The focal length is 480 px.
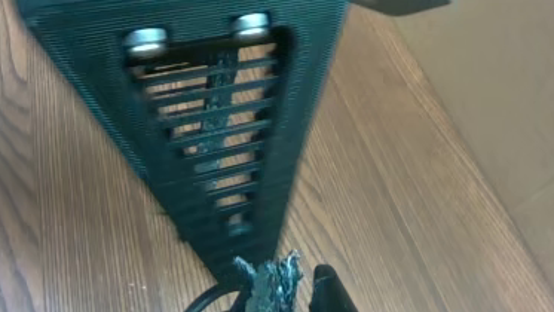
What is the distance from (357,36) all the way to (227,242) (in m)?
0.661

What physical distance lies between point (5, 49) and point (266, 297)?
558 millimetres

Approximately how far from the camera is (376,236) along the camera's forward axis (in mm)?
548

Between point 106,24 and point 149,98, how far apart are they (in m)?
0.017

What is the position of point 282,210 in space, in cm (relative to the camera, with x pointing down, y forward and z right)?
(1.3, 11.9, 0.2)

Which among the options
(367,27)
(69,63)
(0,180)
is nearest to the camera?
(69,63)

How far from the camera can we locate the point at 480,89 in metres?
0.645

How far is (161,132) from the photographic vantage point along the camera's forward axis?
102 mm

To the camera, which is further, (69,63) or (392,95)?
(392,95)

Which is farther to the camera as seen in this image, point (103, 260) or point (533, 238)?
point (533, 238)

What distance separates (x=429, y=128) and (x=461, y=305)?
0.802ft

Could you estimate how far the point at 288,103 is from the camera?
0.354 ft

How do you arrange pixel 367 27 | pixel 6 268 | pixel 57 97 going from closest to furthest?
1. pixel 6 268
2. pixel 57 97
3. pixel 367 27

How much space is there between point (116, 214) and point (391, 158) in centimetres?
33.7

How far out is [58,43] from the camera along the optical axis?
0.087 meters

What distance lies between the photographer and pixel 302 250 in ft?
1.679

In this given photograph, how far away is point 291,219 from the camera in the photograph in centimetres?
52.8

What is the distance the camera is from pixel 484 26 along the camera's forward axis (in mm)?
625

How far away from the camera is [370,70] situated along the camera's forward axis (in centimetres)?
69.9

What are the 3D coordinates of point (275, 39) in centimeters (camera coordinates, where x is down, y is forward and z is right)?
(-2.6, 10.4, 0.0)

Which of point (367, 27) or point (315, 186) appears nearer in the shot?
point (315, 186)

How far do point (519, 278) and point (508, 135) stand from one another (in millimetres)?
179

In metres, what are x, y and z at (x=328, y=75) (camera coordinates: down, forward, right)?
(-0.114, 0.666, 0.073)
